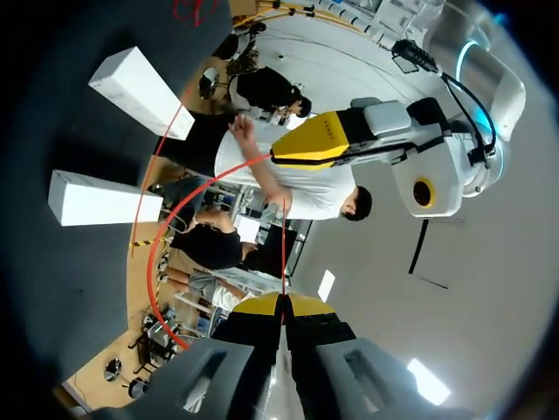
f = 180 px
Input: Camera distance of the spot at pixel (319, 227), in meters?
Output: About 5.65 m.
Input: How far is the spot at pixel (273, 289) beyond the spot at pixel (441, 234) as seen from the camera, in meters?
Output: About 3.36 m.
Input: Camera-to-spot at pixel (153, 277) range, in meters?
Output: About 1.69 m.
